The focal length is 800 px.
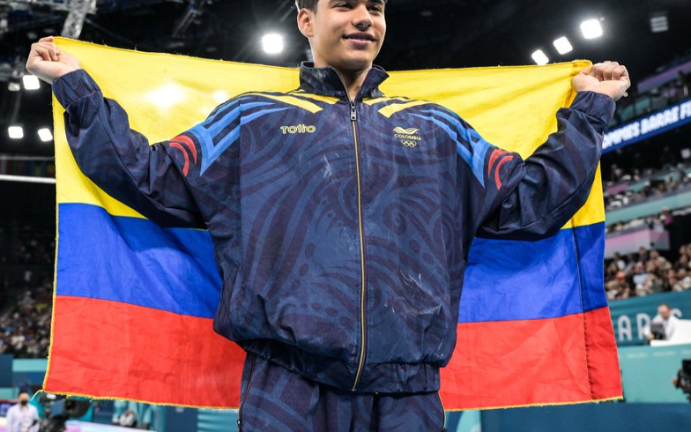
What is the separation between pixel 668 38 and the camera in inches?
743

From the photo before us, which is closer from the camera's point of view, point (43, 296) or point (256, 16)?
point (256, 16)

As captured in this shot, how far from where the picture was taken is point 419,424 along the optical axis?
1841 mm

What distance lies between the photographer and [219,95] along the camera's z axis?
8.85 feet

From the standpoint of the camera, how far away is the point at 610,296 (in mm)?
13153

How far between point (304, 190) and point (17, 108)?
1897 centimetres

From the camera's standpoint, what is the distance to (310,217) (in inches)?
73.8

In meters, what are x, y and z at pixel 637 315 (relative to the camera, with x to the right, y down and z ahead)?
(3.94, 1.33, 11.24)

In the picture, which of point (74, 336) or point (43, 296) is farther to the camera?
point (43, 296)

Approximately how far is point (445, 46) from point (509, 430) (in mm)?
8951

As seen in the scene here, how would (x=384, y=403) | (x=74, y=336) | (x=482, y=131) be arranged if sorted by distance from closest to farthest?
1. (x=384, y=403)
2. (x=74, y=336)
3. (x=482, y=131)

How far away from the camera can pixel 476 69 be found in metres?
2.97

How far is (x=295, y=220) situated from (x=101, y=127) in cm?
59

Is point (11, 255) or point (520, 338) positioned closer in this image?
point (520, 338)

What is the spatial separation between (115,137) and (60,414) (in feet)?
38.9

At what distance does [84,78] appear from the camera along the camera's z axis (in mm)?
2082

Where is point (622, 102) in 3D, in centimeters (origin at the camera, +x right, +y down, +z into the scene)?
(633, -261, 1878)

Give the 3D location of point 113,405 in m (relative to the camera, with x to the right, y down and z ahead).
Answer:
(-5.74, 4.67, 19.59)

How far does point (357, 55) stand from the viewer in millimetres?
2095

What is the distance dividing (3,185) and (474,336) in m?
28.8

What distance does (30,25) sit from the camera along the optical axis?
16742 millimetres

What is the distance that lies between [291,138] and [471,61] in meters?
14.4

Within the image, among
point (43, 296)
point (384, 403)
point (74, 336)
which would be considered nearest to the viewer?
point (384, 403)
